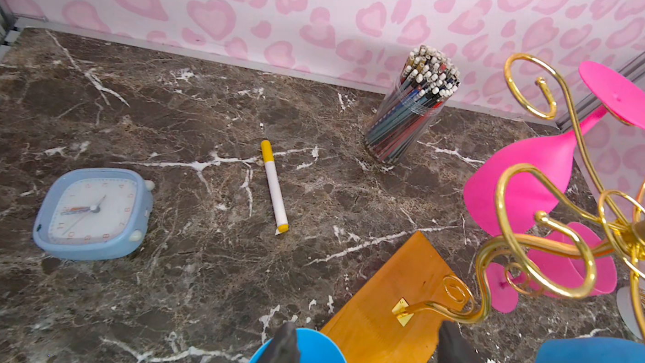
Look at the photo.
Operator: To push the pencil cup at (412, 105) toward the white-and-yellow marker at (266, 143), which side of the pencil cup at (412, 105) does my hand go on, left or right, from the camera's view?
Robot: right
Operator: Were the two exactly the same model, which would appear bigger in this gripper's view, the blue alarm clock at (92, 219) or the white-and-yellow marker at (266, 143)?
Robot: the blue alarm clock
Operator: Which direction, right or left, is a sideways-moving arm going if it passes over the blue alarm clock at (92, 219) before the pencil cup at (412, 105)?
Robot: right
Operator: If you're looking at the blue alarm clock at (92, 219) in the image and want to look at the white-and-yellow marker at (266, 143) next, which way do you shift your gaze, right or left?
Robot: right
Operator: To get the blue alarm clock at (92, 219) sharp after focusing on the white-and-yellow marker at (266, 143), would the focus have to move closer in?
Robot: yes
